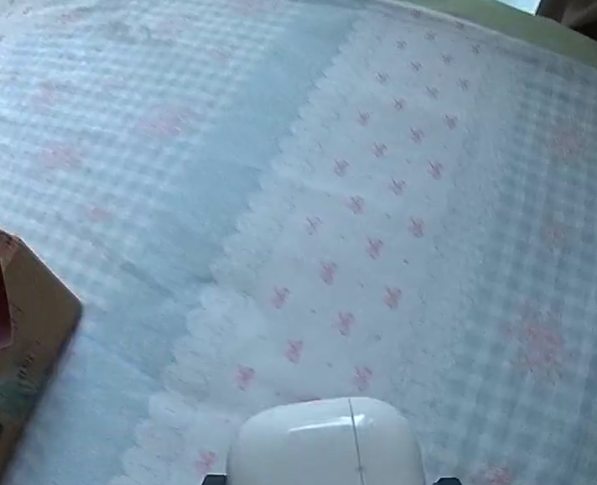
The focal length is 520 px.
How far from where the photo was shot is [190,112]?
18.22 inches

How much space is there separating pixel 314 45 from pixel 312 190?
192 millimetres

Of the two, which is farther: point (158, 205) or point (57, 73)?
point (57, 73)

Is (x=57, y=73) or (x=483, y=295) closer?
(x=483, y=295)

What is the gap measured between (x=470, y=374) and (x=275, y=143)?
0.24m

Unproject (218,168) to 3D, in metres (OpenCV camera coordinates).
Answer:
(-0.065, -0.063, 0.422)

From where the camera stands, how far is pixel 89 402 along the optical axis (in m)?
0.33

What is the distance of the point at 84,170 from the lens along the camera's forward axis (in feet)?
1.43

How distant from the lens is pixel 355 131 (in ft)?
1.43

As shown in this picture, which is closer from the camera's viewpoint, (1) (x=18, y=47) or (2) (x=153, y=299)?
(2) (x=153, y=299)

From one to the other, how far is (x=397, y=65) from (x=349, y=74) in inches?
1.93

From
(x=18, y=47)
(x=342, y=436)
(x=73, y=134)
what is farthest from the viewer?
(x=18, y=47)

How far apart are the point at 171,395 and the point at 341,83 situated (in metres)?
0.31

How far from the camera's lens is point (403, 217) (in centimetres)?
38.4

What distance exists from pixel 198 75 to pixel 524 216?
1.080 ft

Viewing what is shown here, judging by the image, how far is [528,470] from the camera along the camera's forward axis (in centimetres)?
27.7

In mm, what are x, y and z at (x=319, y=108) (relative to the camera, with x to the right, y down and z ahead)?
(18, -121, 453)

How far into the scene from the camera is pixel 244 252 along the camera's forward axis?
1.236 ft

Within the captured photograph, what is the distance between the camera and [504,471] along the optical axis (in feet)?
0.92

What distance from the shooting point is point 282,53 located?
0.50 meters

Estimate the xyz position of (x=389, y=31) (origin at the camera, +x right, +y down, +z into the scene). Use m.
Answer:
(0.091, -0.228, 0.512)

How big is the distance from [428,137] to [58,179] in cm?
32.6

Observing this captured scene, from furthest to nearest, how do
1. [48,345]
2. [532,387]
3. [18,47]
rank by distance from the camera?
[18,47] → [48,345] → [532,387]
